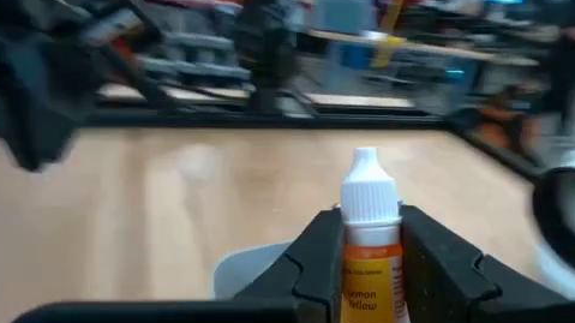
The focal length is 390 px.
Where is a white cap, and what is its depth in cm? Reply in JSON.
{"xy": [369, 186], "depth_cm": 10.0}
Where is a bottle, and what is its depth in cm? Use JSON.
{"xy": [373, 309], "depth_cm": 9.6}
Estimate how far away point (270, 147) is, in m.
0.551
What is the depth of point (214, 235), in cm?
35.8
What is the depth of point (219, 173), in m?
0.458
